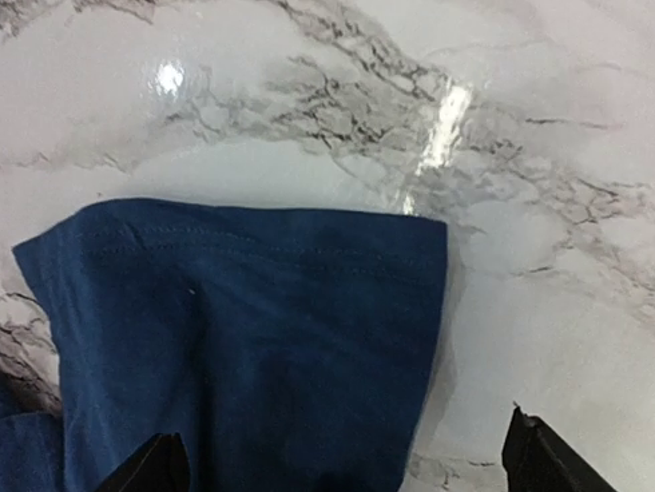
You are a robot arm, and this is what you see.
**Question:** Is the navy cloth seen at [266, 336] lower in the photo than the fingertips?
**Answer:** No.

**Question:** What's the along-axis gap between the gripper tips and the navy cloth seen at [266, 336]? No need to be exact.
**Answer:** That'd be 5 cm.

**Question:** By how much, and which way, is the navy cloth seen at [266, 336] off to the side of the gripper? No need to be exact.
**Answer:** Something like 2 cm left.

